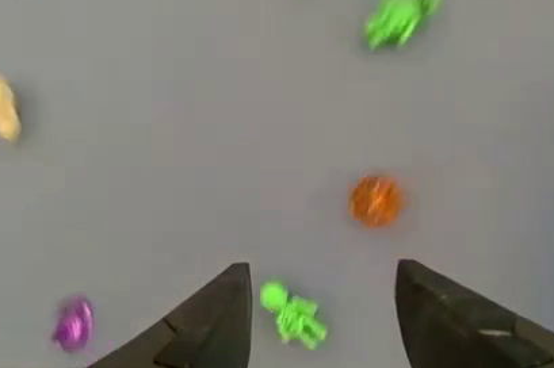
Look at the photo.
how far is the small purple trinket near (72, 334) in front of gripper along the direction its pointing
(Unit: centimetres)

7.0 cm

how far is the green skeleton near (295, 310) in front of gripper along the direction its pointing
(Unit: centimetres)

7.6 cm

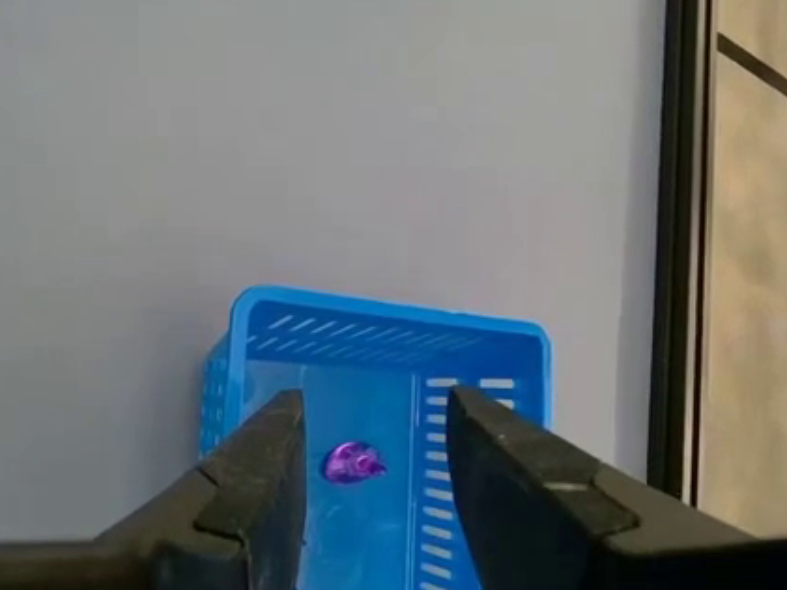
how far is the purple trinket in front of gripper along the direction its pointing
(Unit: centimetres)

8.9 cm

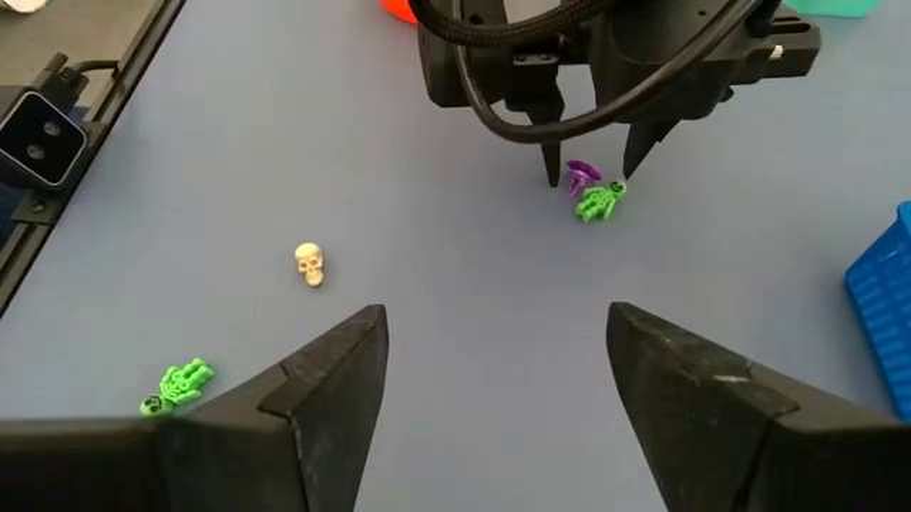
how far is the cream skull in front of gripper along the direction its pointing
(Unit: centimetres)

14.5 cm

